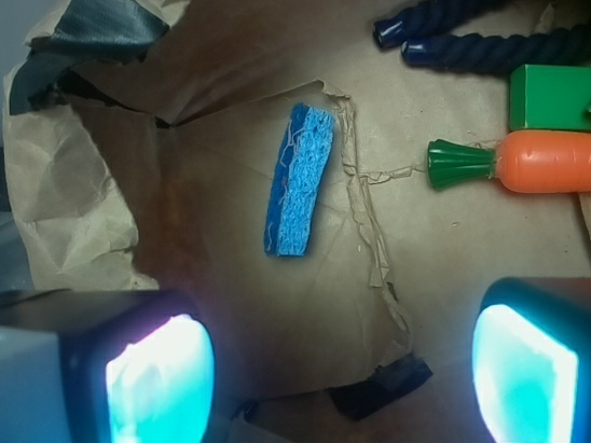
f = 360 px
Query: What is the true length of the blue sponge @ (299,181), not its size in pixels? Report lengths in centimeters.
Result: 6.9
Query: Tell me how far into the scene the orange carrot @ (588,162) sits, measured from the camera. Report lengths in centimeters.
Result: 14.9
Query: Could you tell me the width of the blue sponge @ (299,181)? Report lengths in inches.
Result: 0.8
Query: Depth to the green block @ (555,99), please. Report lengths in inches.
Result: 6.1
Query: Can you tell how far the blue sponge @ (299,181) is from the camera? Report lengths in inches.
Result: 6.3
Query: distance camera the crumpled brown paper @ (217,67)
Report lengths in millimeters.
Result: 176
